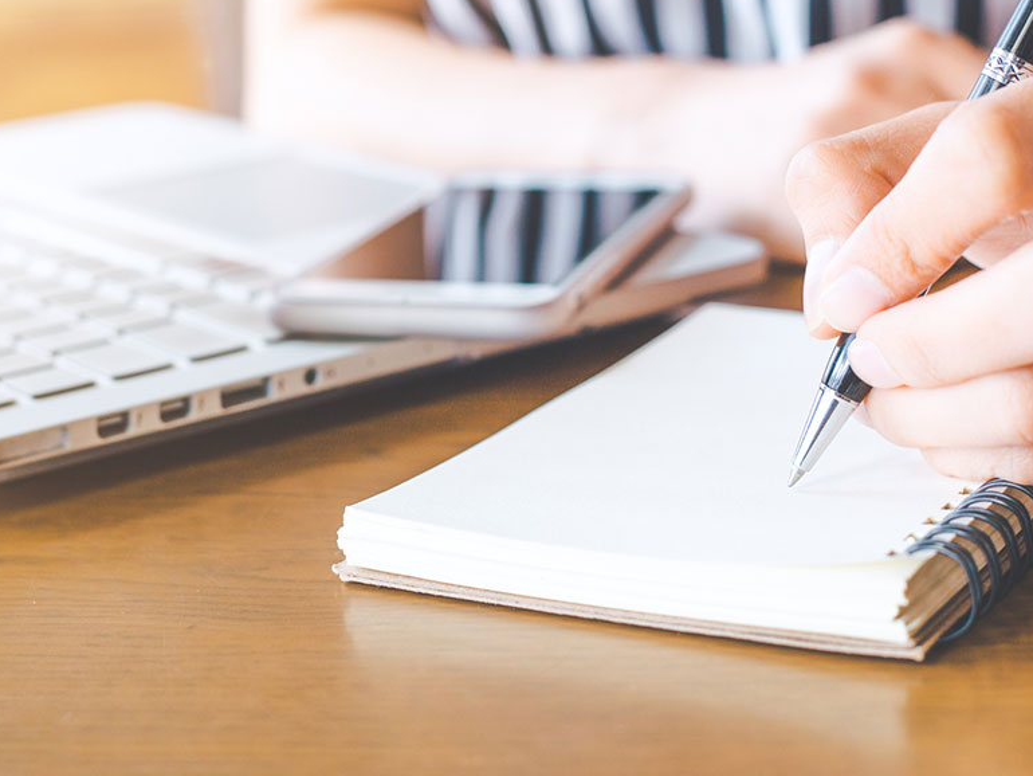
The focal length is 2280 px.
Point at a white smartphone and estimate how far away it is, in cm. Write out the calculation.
Position in the image: (490, 259)
Edge pixels: (274, 317), (686, 202)
Size in pixels = √((686 - 274)² + (317 - 202)²) = 428 px
Real size ≈ 9.5 cm
Distance = focal length · real size / size in pixels = 2280 · 9.5 / 428 = 50.6 cm
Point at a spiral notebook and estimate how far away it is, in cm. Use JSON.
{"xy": [710, 506], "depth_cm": 38.9}
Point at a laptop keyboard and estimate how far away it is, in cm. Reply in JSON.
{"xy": [35, 300], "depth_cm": 51.5}
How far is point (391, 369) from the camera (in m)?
0.475
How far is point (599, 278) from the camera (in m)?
0.498
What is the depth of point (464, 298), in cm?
48.1
